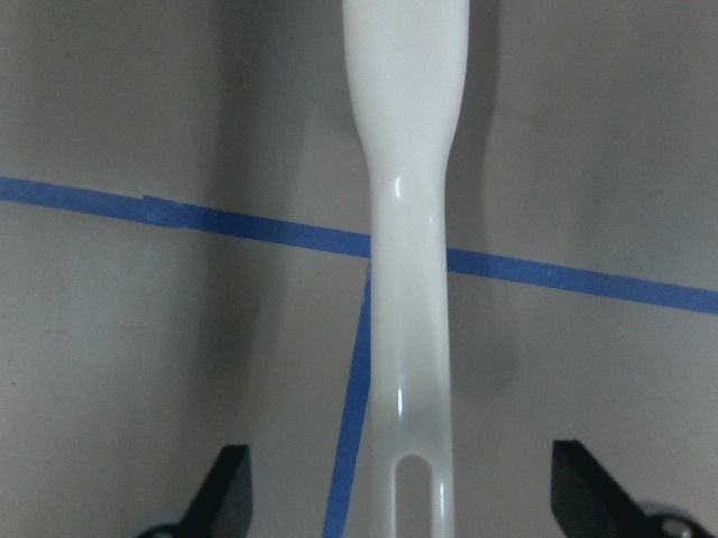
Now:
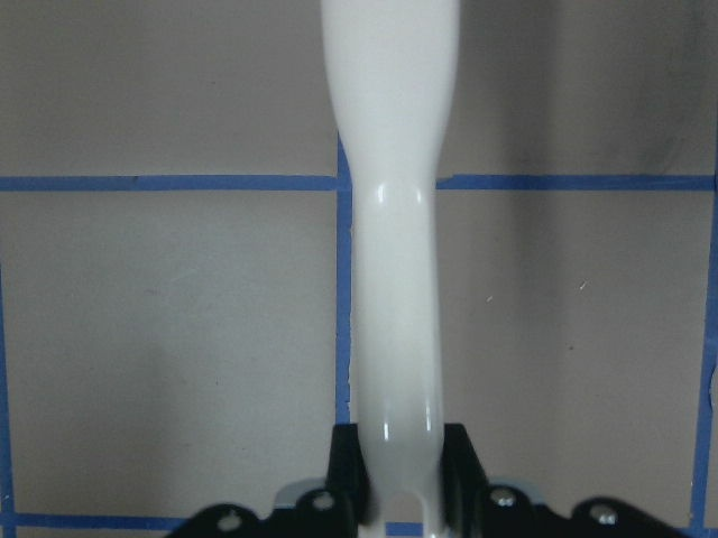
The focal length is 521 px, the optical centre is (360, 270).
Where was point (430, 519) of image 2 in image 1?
moved
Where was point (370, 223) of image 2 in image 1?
moved
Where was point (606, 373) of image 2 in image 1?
out of view
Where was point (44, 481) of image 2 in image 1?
out of view
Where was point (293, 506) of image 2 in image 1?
on the gripper
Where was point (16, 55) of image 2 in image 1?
out of view
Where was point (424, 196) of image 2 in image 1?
moved
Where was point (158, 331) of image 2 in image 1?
out of view
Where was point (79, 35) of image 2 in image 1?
out of view
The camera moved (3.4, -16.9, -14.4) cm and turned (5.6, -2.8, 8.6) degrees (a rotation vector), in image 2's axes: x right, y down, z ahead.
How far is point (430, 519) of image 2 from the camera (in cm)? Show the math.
Match in image 1: it moved, so can't triangulate
Estimated depth ≈ 14.0 cm
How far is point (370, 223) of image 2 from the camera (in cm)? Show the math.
Match in image 1: it moved, so can't triangulate
Estimated depth ≈ 14.9 cm
